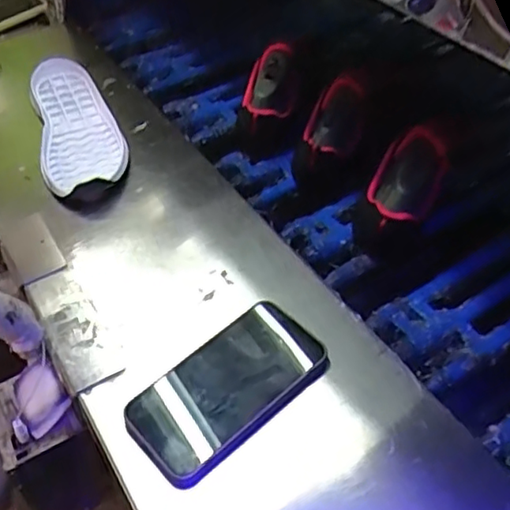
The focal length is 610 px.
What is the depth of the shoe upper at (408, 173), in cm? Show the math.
Opposite edges: (430, 126), (383, 219)
True size parallel to the image plane ≈ 10.4 cm
Size in pixels = √((430 − 383)² + (219 − 126)²) = 104 px
Distance from the camera = focal length × true size / size in pixels = 610 × 10.4 / 104 = 61.0 cm
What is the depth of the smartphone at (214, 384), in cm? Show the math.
Opposite edges: (148, 456), (300, 325)
True size parallel to the image plane ≈ 16.0 cm
Size in pixels = √((300 − 148)² + (456 − 325)²) = 201 px
Distance from the camera = focal length × true size / size in pixels = 610 × 16.0 / 201 = 48.6 cm
